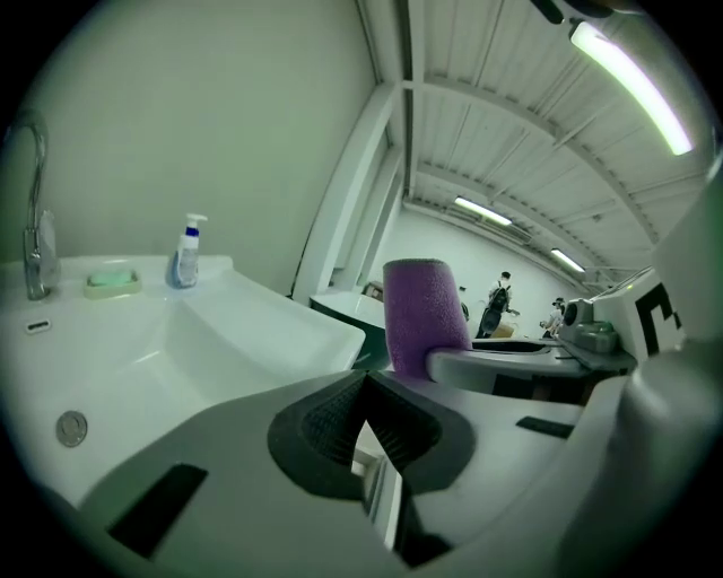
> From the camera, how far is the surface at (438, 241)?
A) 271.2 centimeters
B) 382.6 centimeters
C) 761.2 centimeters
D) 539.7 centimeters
B)
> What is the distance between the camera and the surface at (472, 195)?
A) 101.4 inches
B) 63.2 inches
A)
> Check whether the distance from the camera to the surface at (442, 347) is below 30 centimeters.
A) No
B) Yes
B)
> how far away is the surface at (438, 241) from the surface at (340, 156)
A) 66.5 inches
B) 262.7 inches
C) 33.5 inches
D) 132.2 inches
D)
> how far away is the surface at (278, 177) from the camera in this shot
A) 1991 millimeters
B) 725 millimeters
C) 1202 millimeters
B)
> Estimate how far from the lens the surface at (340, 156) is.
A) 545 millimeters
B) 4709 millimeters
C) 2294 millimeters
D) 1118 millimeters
D)
